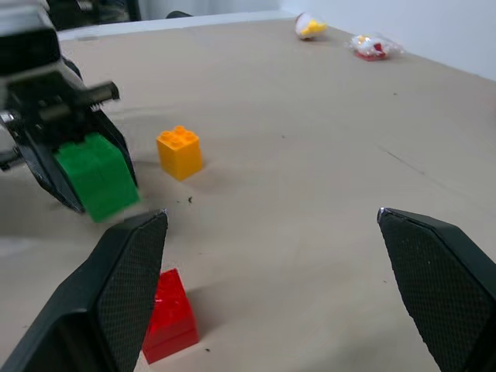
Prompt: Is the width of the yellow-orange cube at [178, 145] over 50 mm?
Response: no

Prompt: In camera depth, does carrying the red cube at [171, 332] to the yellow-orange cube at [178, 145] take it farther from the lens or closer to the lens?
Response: farther

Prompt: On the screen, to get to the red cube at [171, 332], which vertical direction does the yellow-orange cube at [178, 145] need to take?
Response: down

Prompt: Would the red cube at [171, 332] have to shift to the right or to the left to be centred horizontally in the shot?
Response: right

